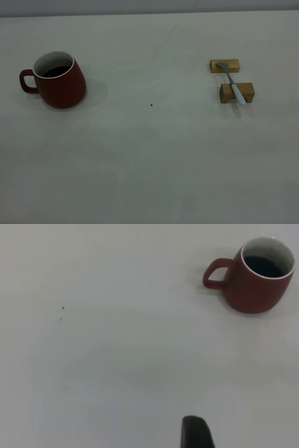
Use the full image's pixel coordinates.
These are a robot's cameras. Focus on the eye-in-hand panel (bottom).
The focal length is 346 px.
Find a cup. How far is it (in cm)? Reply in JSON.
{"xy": [257, 275], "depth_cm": 47.6}
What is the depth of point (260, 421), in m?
0.480
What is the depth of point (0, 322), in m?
0.538
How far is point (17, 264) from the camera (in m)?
0.587
